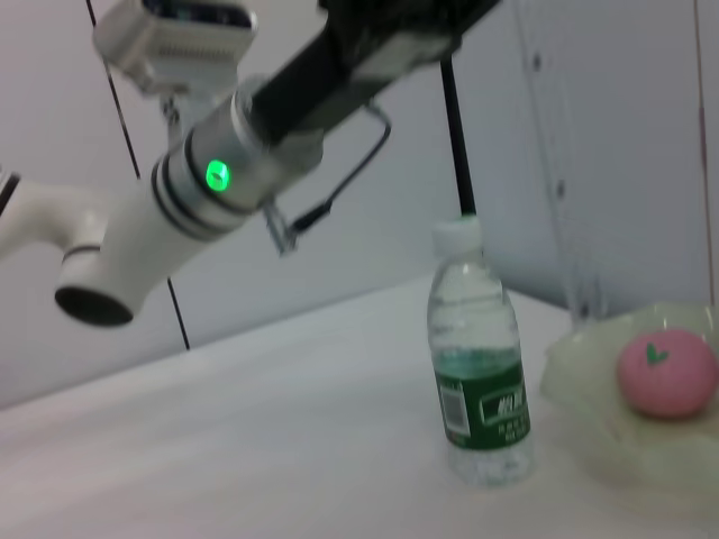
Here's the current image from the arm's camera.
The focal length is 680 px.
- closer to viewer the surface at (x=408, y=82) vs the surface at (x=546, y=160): The surface at (x=546, y=160).
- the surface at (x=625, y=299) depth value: 27.2 in.
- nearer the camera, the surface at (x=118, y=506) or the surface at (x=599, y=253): The surface at (x=118, y=506).
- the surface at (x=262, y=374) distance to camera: 28.4 in.
